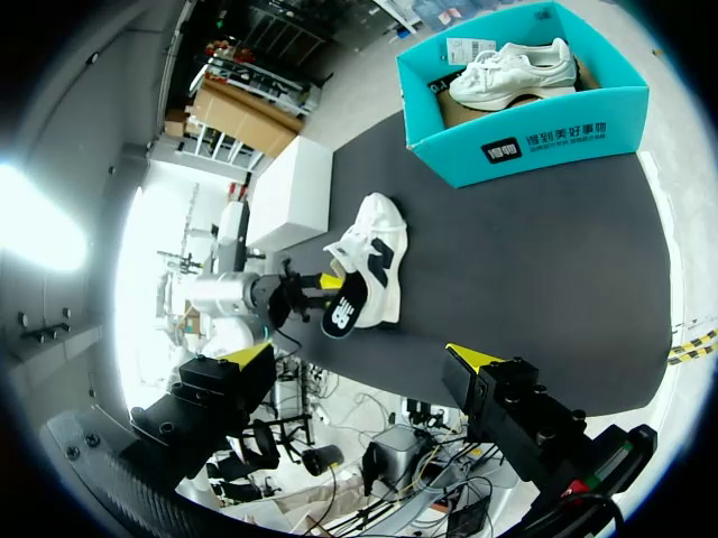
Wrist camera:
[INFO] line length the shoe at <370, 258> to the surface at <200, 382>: 39.9 cm
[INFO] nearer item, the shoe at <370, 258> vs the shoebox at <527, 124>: The shoebox
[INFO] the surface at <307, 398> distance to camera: 189.6 cm
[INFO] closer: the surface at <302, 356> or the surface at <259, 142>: The surface at <302, 356>
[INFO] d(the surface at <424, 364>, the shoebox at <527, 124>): 43.3 cm
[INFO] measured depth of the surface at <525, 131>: 22.2 cm
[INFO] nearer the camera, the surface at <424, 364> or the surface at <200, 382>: The surface at <200, 382>
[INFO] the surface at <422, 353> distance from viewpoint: 42.2 cm
